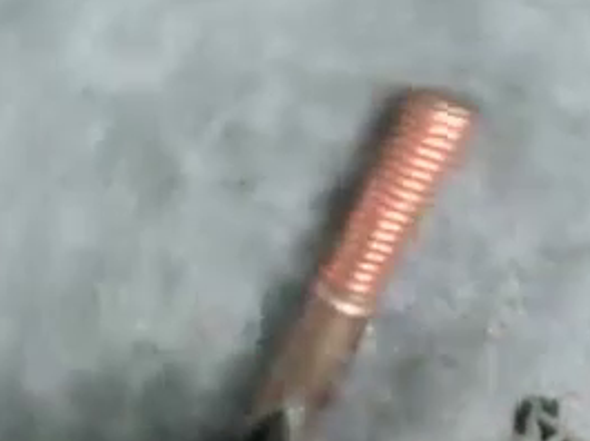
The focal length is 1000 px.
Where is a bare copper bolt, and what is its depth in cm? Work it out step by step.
Pixel: (421, 148)
Edges: (293, 405), (447, 96)
Apparent size = sqrt((447 - 293)**2 + (405 - 96)**2) = 345 px
Actual size ~ 4.8 cm
Distance from the camera = focal length * actual size / apparent size = 1000 * 4.8 / 345 = 13.9 cm
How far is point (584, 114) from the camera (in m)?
0.128
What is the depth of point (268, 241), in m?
0.137
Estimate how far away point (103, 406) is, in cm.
14.8
